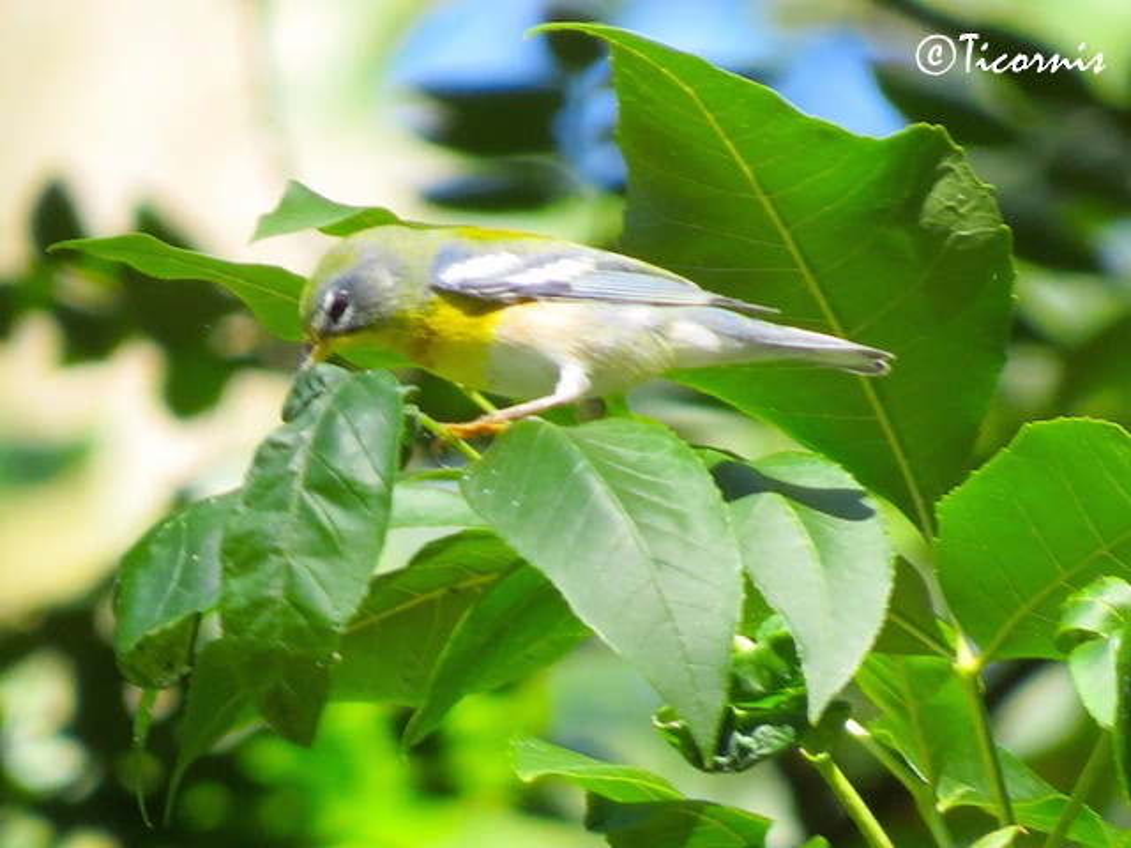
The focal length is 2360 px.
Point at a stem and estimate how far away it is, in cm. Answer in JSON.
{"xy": [983, 728], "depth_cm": 35.7}
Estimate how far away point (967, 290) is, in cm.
38.7
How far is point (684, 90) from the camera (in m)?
0.380
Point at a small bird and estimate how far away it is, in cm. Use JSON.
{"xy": [539, 315], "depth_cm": 46.5}
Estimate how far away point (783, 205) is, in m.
0.389
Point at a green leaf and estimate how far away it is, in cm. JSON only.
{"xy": [826, 262], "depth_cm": 39.1}
